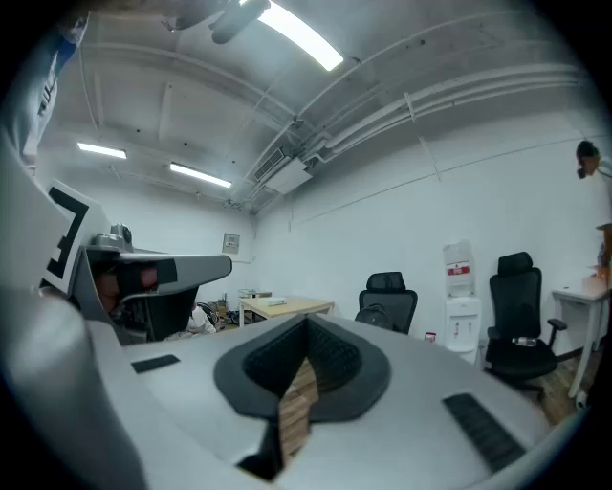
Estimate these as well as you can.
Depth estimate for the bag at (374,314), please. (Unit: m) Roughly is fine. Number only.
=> 1.0
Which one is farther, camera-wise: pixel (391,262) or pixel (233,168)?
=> pixel (233,168)
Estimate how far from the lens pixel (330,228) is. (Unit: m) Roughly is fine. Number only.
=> 2.1
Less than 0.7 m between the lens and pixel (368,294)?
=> no
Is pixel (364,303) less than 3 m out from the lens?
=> yes
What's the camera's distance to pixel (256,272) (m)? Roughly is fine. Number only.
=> 3.5
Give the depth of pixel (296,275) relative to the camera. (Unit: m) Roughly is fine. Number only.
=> 2.5
